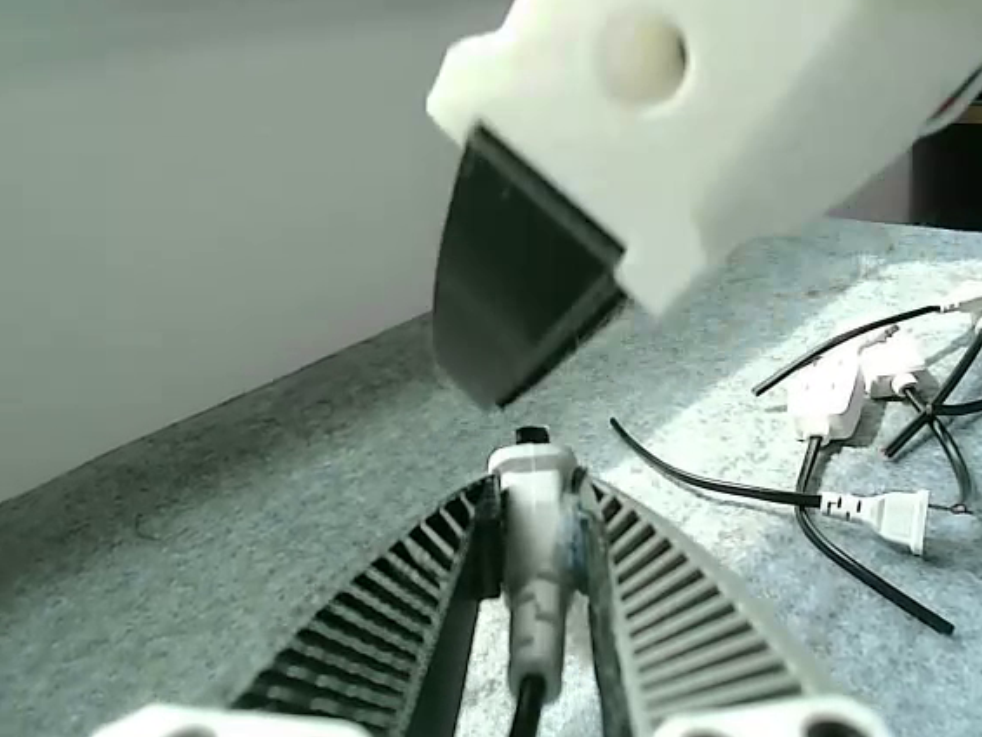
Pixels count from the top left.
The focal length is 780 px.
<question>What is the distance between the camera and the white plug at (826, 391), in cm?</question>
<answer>36.7 centimeters.</answer>
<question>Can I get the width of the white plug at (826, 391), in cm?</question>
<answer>3.4 centimeters.</answer>
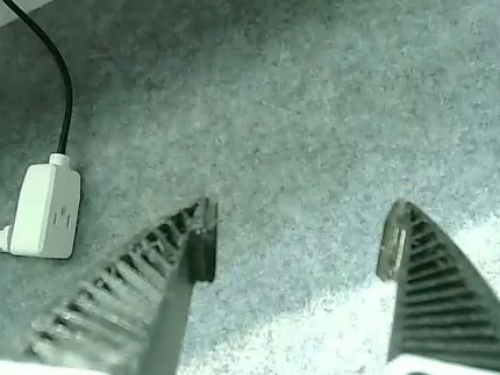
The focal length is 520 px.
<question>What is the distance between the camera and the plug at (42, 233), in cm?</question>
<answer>27.7 centimeters.</answer>
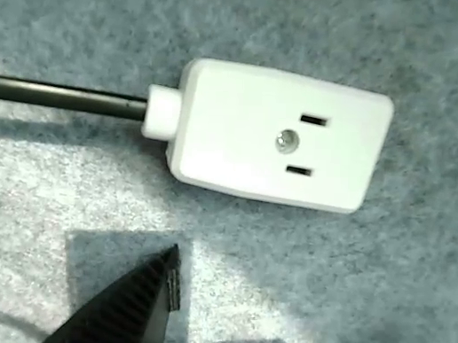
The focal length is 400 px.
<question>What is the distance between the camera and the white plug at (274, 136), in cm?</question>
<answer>8.9 centimeters.</answer>
